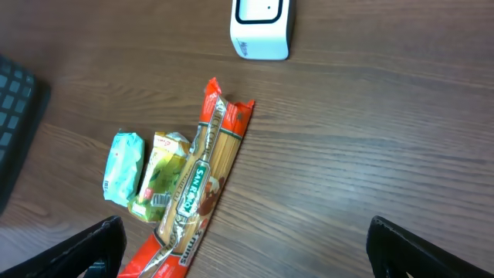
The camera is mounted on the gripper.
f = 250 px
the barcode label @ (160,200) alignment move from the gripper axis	5.0 in left, 6.6 in down
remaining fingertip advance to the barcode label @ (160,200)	9.0 in
